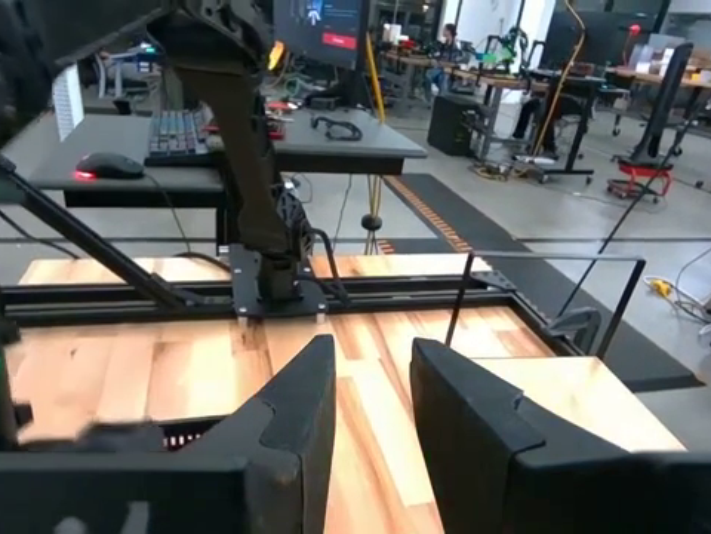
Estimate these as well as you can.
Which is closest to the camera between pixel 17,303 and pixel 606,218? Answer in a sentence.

Pretty sure it's pixel 17,303.

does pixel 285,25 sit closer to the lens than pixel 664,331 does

yep

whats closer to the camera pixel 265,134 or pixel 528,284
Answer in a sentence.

Pixel 265,134 is in front.

